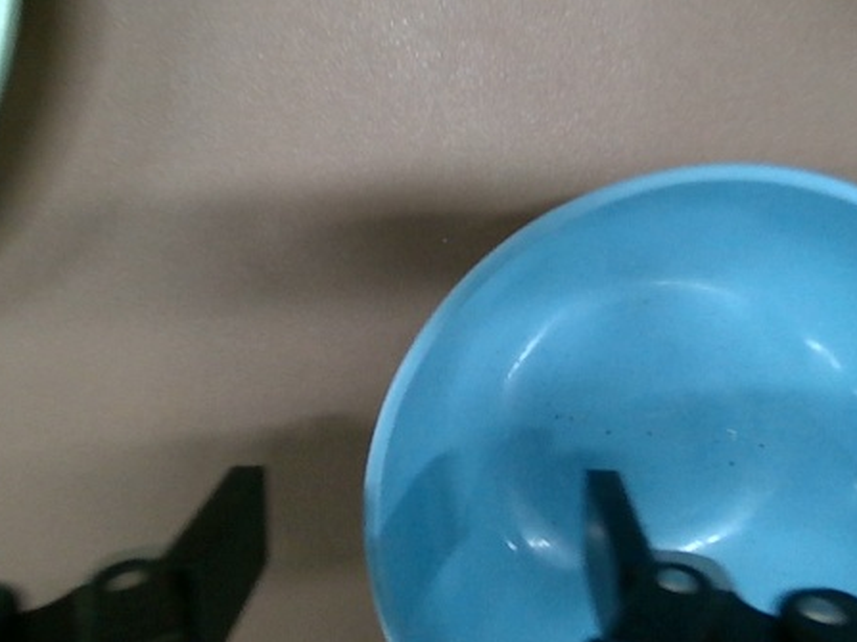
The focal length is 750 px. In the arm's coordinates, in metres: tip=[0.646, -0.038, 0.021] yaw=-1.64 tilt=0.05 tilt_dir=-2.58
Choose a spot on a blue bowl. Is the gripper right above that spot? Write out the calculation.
Blue bowl: at (817, 399)
Where the gripper would land: (425, 501)
Offset right in the picture ~ 0.092 m
Offset up in the picture ~ 0.017 m
Picture right, in the arm's axes = (cos(yaw), sin(yaw)) = (cos(-1.64), sin(-1.64)) = (-0.069, -0.998)
Picture up, in the arm's axes = (-sin(yaw), cos(yaw)) = (0.998, -0.069)
Move = offset right * picture right + offset up * picture up = 0.092 * (-0.069, -0.998) + 0.017 * (0.998, -0.069) = (0.011, -0.093) m
Goal = tip + move = (0.646, -0.038) + (0.011, -0.093) = (0.657, -0.131) m
Distance to move = sqrt(0.011**2 + (-0.093)**2) = 0.094 m
Lined up (within 0.02 m)? 0.094 >= 0.02, so no
